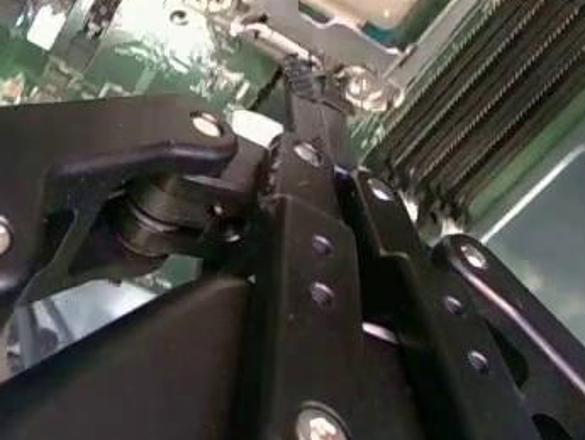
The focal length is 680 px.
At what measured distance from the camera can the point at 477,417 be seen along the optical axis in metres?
0.078

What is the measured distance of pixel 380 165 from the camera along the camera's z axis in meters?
0.209

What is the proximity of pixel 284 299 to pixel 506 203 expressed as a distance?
160 mm

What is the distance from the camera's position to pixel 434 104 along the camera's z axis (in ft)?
0.652

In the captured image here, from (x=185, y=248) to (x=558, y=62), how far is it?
13.4cm

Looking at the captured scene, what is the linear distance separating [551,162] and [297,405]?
0.170 meters

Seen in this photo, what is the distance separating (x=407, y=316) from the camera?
0.096 metres

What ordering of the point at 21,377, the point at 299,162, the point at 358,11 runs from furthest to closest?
the point at 358,11, the point at 299,162, the point at 21,377

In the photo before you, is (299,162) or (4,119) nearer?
(4,119)

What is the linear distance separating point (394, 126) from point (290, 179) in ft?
0.310

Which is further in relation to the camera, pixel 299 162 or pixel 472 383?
pixel 299 162

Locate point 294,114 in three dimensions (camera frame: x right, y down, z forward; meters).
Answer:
(0.000, -0.023, 0.143)

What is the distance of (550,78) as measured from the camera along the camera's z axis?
196 millimetres

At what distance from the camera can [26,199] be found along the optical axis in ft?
0.247

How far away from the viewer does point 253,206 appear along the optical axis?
0.111 meters

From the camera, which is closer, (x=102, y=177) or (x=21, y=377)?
(x=21, y=377)

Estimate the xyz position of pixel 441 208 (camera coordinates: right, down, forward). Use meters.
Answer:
(0.046, -0.004, 0.212)

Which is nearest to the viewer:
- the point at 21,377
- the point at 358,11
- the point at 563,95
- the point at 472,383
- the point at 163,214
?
the point at 21,377

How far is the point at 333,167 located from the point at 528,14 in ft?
0.284

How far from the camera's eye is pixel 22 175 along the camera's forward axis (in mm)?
78

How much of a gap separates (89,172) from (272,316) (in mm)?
32

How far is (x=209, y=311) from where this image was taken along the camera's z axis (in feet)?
0.266

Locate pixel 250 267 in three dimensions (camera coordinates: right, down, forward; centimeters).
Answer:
(-0.6, 0.6, 9.4)
